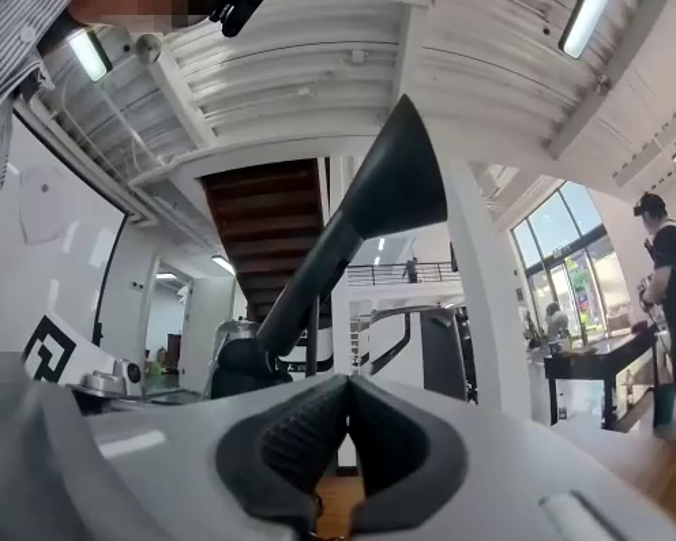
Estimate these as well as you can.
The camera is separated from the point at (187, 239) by 286.4cm.
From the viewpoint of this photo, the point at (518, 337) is 83.2cm away.
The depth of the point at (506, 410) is 70.8cm.
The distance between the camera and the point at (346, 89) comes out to 129.9cm.
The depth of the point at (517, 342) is 82.4cm.
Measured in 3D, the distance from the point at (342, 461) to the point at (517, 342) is 115.6cm.
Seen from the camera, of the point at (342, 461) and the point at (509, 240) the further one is the point at (509, 240).
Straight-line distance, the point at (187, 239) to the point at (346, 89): 302.4cm.
